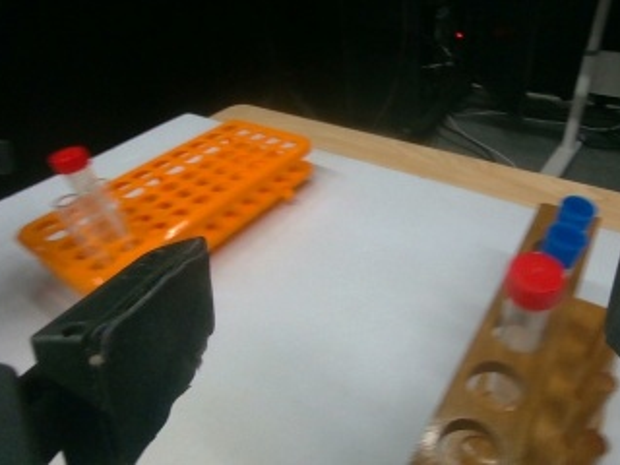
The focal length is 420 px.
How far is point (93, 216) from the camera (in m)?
0.294
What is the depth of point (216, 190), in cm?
37.7
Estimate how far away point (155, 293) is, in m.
0.068
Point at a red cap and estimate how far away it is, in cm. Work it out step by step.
Position in the image: (533, 283)
Edges: (504, 281), (562, 281)
Span in the image = 562 − 504 = 58 px
Real span ≈ 2.0 cm
Depth = focal length × real span ÷ span in the image = 420 × 2.0 ÷ 58 = 14.5 cm
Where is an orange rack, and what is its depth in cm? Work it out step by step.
Position in the image: (198, 190)
Edges: (52, 271), (307, 139)
Span in the image = √((307 − 52)² + (271 − 139)²) = 287 px
Real span ≈ 24.4 cm
Depth = focal length × real span ÷ span in the image = 420 × 24.4 ÷ 287 = 35.7 cm
